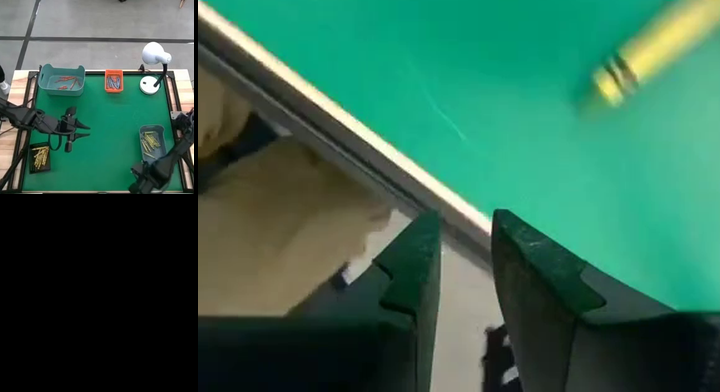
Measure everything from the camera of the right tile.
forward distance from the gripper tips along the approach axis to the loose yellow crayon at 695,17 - 4.2 cm
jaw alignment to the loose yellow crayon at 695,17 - 7.3 cm to the right, 5.4 cm up
